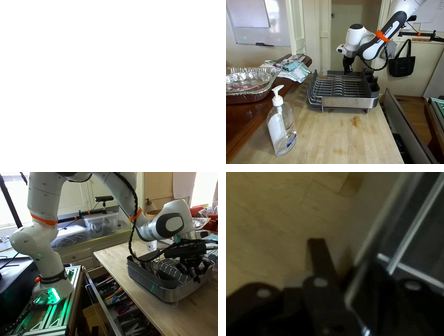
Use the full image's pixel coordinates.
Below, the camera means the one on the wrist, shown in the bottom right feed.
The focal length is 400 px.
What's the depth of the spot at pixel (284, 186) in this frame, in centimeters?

28.7 centimeters

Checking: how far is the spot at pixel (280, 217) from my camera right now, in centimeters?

29.5 centimeters

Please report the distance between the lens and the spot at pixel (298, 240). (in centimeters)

29.8 centimeters

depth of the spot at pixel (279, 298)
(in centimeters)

11.9 centimeters

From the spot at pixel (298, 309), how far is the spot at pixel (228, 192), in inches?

7.8 inches

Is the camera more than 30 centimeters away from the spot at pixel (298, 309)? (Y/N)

N

